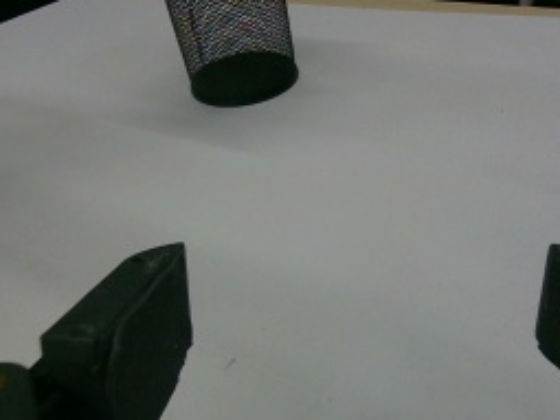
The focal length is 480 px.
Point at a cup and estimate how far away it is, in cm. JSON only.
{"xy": [227, 12], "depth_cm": 29.7}
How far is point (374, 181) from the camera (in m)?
0.261
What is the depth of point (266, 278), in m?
0.217
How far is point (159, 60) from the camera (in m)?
0.416
